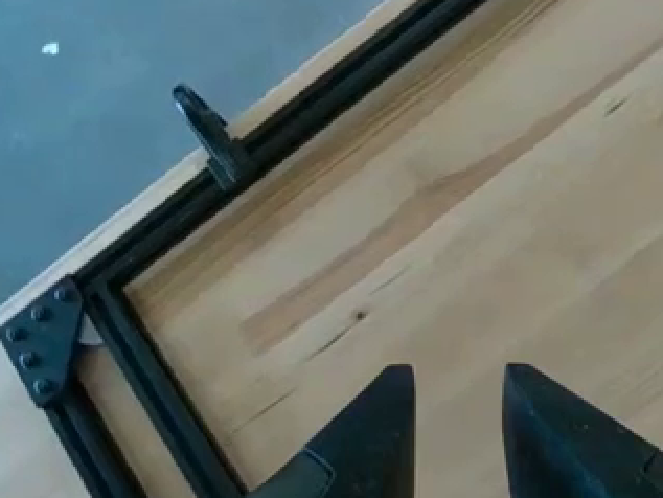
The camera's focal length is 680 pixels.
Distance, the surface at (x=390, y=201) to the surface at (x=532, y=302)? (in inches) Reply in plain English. Estimated: 4 in.
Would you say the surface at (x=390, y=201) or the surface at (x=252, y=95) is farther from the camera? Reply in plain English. The more distant is the surface at (x=252, y=95).
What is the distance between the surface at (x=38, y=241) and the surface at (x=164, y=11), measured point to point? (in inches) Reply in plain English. 23 in
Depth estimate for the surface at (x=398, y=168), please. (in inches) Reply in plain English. It's 17 in away.
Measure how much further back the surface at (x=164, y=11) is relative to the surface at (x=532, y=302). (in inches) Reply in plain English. Approximately 48 in.
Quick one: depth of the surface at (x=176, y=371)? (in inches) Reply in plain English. About 17 in from the camera.
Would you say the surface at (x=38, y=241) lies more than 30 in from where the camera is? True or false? True.
